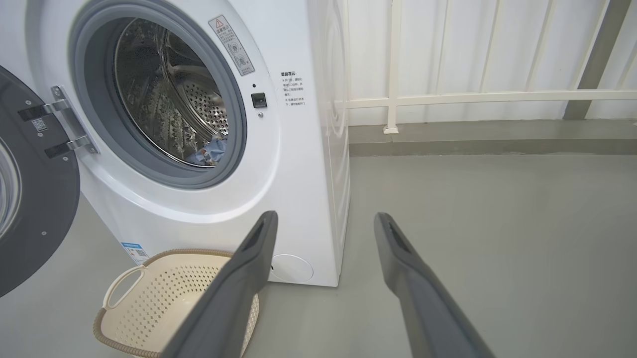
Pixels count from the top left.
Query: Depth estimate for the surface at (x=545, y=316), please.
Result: roughly 45 cm
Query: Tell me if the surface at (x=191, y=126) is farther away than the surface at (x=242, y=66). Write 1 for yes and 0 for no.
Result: 1
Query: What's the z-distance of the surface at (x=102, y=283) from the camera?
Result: roughly 65 cm
